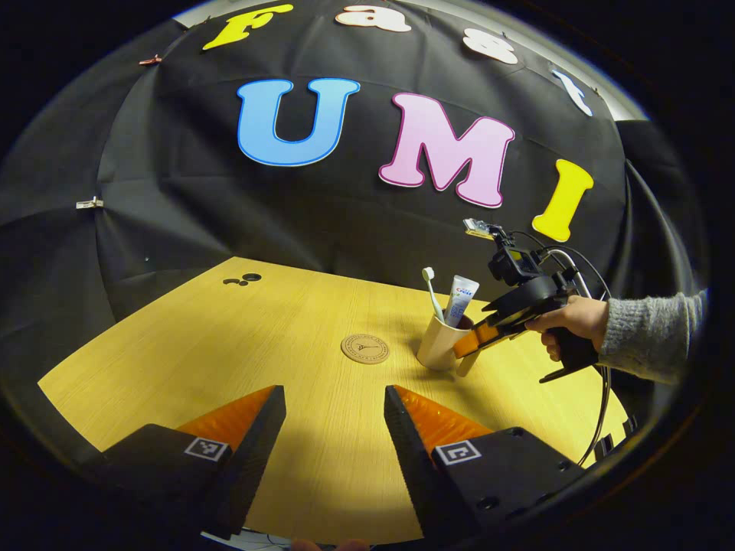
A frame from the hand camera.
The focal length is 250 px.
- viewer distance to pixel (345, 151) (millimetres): 556
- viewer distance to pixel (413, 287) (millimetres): 770
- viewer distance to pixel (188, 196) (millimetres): 558
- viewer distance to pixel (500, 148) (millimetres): 529
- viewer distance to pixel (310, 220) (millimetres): 660
